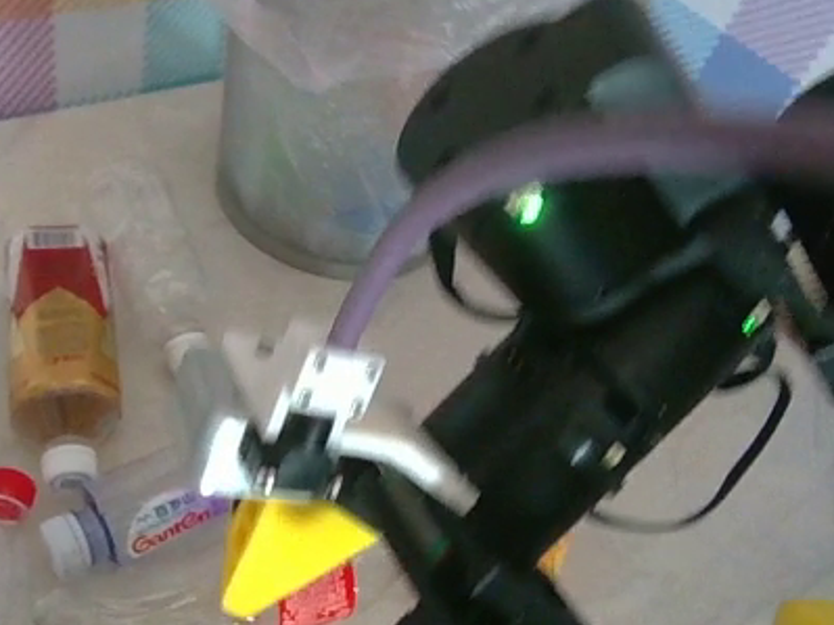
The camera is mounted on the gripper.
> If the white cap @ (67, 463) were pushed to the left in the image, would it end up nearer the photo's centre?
no
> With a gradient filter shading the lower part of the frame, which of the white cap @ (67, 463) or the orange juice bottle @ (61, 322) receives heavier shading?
the white cap
